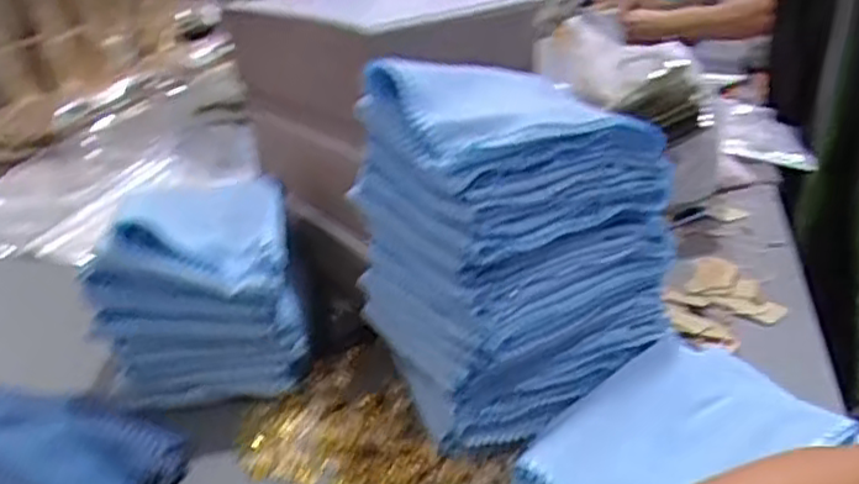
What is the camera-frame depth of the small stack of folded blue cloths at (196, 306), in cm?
69.7
